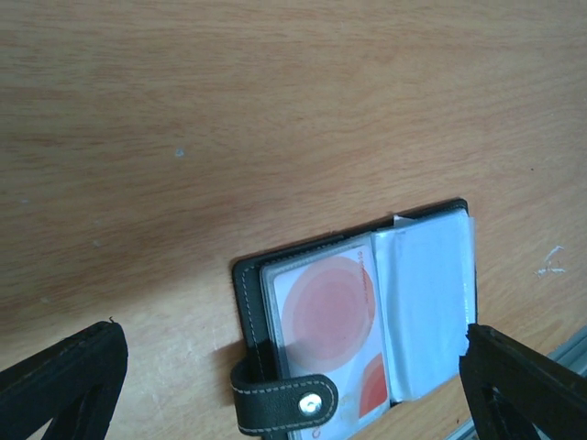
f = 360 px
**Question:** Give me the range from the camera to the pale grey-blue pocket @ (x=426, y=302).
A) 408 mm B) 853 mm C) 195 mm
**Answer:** C) 195 mm

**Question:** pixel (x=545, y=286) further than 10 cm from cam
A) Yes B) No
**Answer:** A) Yes

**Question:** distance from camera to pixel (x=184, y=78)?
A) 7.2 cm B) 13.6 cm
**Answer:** B) 13.6 cm

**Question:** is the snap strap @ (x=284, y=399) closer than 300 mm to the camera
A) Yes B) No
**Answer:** A) Yes

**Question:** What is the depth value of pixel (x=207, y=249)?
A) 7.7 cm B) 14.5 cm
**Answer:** B) 14.5 cm

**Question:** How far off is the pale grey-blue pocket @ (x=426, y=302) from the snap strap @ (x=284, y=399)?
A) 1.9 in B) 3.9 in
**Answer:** B) 3.9 in

